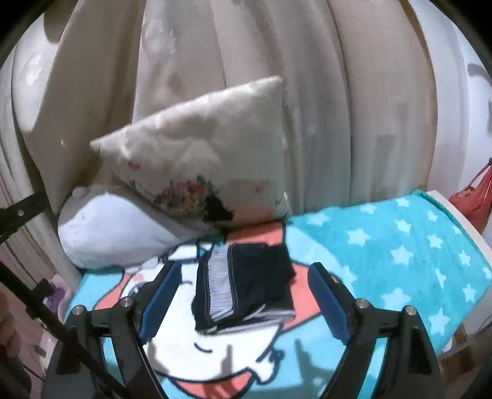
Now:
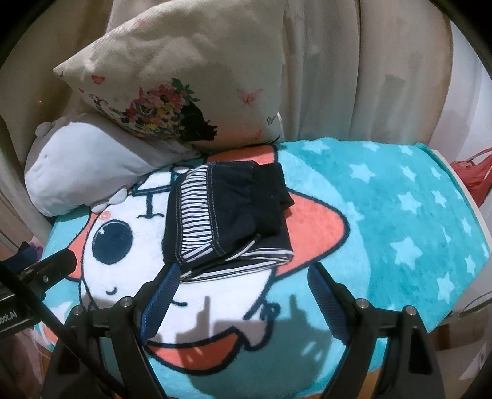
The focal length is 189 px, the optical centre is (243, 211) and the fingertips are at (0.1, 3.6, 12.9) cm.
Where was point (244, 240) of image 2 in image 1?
[257, 304]
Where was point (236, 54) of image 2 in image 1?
[245, 155]
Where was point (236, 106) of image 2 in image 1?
[248, 195]
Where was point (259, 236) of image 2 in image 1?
[268, 301]
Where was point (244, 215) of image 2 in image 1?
[257, 286]
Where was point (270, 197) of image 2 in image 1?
[277, 273]
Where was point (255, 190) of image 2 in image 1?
[265, 267]
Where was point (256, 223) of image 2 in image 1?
[266, 291]
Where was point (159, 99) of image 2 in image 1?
[186, 190]
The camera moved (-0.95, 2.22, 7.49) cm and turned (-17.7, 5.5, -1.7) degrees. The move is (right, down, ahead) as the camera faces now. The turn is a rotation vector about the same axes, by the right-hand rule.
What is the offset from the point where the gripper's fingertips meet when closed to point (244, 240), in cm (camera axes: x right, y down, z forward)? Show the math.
Match in image 1: (257, 304)
Lens distortion: small
Without the rotation = (257, 304) rotated by (17.7, -5.5, 1.7) degrees = (237, 239)
Shift in x = 237 - 244 = -7 px, too small to triangulate
Depth ≈ 20.2 cm
Right of the camera = (x - centre x) * depth / focal length = (244 - 243) * 20.2 / 189 = 0.1 cm
Down from the camera = (y - centre y) * depth / focal length = (240 - 211) * 20.2 / 189 = 3.1 cm
From the fingertips = (right, down, depth) - fingertips = (0.1, 3.1, 20.2) - (0.1, 3.6, 12.9) = (0.0, -0.5, 7.3) cm
If I closed now, would that point be between the fingertips? no
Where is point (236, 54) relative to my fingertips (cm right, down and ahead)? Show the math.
Match in image 1: (245, 155)
Lens distortion: too large to triangulate
Depth ≈ 17.5 cm
Right of the camera ≈ -0.8 cm
Down from the camera ≈ -19.7 cm
From the fingertips = (right, down, depth) - fingertips = (-0.8, -19.7, 17.5) - (0.1, 3.6, 12.9) = (-0.9, -23.3, 4.6) cm
If I closed now, would that point be between the fingertips? no
